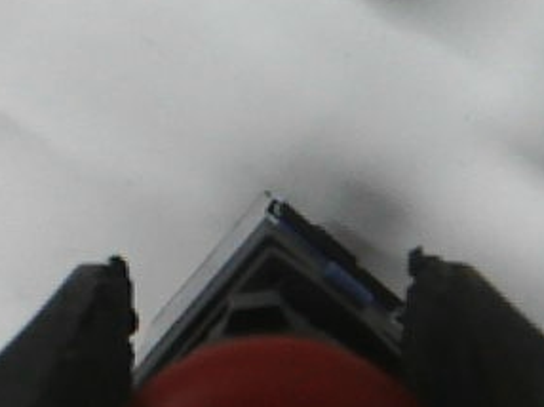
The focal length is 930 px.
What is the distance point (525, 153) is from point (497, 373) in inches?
3.48

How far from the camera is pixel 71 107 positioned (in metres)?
0.182

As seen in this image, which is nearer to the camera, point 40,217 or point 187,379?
point 187,379

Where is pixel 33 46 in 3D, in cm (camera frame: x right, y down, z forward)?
(-4.7, -3.1, 18.1)

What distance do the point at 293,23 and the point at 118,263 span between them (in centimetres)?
6.7

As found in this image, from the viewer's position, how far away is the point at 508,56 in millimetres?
174

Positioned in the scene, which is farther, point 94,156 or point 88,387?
point 94,156

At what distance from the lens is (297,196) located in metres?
0.181

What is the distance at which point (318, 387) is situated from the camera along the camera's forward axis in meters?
0.104

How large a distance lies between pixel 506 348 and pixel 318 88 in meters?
0.088

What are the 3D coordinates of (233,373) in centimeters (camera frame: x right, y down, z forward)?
(-0.4, 1.8, 10.4)

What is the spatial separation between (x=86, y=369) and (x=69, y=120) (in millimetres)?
86

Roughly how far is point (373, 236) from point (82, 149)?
5.9 centimetres

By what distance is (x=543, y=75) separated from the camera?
0.174 meters

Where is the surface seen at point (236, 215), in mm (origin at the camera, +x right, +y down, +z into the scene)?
(-7, 2, 183)

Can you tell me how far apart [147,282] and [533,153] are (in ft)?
0.258

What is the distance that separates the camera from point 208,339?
13.9cm

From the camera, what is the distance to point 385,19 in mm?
174

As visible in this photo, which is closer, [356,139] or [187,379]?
[187,379]

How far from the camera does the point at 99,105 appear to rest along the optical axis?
0.595 ft

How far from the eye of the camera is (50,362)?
3.80 inches
